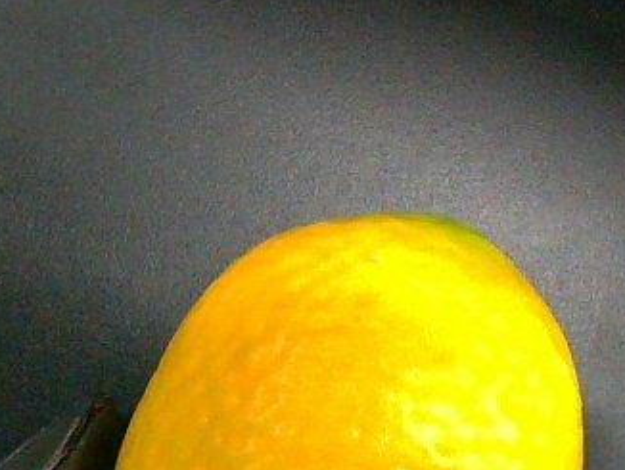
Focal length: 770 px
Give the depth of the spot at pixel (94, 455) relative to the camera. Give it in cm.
It's roughly 9.1 cm from the lens.

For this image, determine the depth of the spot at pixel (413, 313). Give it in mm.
Roughly 78 mm from the viewpoint.

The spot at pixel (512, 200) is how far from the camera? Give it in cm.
About 14.4 cm from the camera.

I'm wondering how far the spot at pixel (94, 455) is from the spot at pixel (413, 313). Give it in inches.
About 1.7 in apart.

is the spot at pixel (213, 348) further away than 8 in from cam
no

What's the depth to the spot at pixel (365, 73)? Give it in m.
Looks like 0.150 m.

